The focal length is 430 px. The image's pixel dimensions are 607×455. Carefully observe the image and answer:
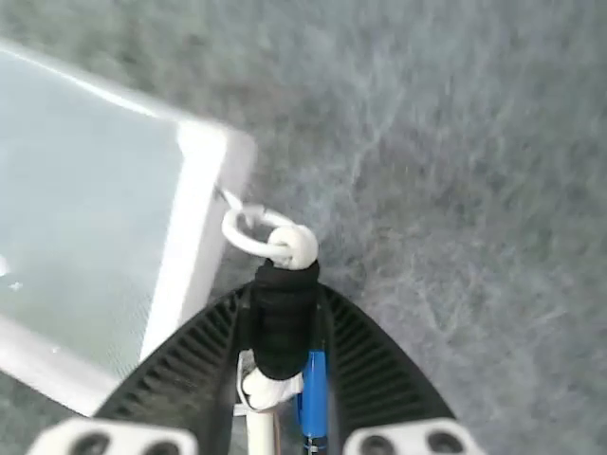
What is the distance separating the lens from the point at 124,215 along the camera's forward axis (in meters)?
0.187

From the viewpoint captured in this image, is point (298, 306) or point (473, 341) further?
point (473, 341)

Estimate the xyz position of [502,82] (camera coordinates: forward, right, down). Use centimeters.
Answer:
(17.4, 7.7, -5.9)

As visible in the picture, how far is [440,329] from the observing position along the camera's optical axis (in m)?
0.185

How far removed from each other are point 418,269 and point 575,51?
10.7 cm

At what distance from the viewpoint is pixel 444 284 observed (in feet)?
0.601

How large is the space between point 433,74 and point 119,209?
145mm

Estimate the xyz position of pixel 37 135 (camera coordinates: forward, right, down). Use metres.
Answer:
(0.185, -0.119, -0.040)

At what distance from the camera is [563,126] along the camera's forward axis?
0.573ft

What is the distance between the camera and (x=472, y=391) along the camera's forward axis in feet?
0.614

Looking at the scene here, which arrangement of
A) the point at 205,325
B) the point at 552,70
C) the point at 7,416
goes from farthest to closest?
the point at 7,416, the point at 552,70, the point at 205,325

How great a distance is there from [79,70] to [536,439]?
0.253m

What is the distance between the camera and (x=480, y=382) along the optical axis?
187mm

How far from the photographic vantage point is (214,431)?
0.081 m

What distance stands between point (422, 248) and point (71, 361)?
16.7 centimetres

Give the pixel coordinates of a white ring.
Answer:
(258,234)

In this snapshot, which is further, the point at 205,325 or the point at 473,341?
the point at 473,341

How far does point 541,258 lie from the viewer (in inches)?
7.11
